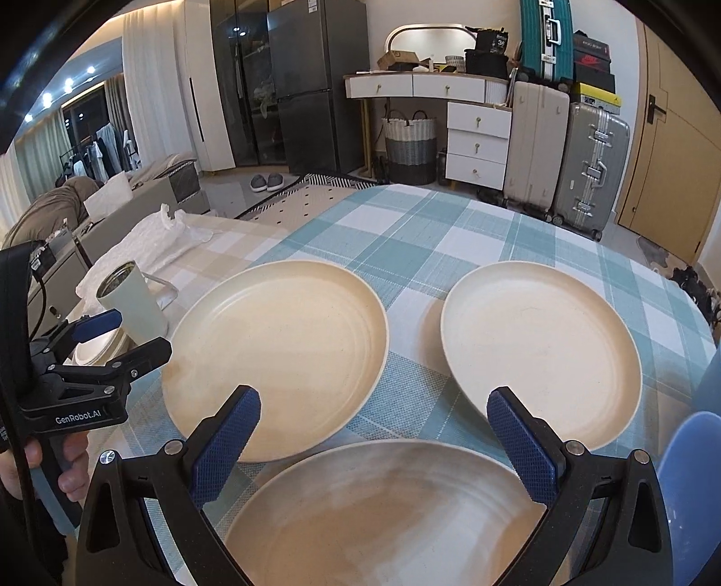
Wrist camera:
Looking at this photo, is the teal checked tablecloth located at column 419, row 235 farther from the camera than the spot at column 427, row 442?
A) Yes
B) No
A
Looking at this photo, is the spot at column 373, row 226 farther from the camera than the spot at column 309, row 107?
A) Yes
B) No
B
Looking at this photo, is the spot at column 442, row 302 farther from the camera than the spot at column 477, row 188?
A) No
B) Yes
A
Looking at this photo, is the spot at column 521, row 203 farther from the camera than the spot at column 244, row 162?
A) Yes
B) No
B
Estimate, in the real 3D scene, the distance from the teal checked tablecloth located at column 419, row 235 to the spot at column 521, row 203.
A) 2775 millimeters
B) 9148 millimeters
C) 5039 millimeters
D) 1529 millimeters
D
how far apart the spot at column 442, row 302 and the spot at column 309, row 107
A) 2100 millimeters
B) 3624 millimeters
A
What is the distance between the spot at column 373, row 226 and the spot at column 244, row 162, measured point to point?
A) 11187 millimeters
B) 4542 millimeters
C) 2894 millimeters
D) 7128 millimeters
C
